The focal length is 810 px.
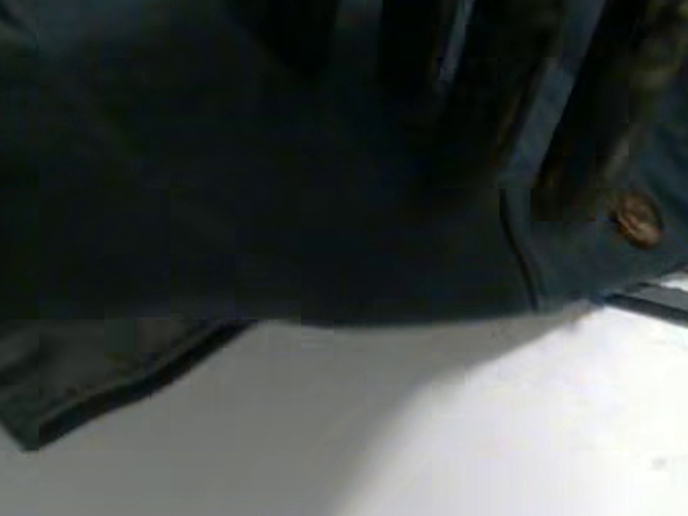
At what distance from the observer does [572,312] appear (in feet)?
0.663

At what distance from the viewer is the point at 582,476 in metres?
0.176

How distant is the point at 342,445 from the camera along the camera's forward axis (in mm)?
153

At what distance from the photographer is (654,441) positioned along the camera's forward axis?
0.635 feet

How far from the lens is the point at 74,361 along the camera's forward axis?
0.135 m

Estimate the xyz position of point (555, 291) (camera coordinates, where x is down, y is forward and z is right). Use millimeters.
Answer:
(8, 200, 51)

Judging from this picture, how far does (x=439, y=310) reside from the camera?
0.181m

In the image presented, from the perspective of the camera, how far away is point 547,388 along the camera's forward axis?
18.6 centimetres

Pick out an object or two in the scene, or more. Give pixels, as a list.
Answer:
- button (637, 220)

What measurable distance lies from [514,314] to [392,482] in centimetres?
5.8

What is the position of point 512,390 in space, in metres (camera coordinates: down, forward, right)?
(0.029, 0.181, 0.037)

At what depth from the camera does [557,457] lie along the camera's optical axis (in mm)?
175
